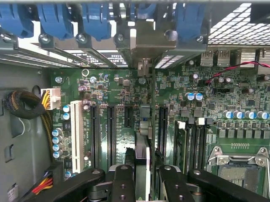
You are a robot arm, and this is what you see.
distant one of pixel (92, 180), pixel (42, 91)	pixel (42, 91)
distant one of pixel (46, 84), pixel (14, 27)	pixel (46, 84)
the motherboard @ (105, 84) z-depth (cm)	19.9
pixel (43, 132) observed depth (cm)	20.0
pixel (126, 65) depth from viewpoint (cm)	19.1
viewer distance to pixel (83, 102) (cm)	19.5
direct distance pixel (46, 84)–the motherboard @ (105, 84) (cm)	7.3
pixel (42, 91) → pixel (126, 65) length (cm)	9.6
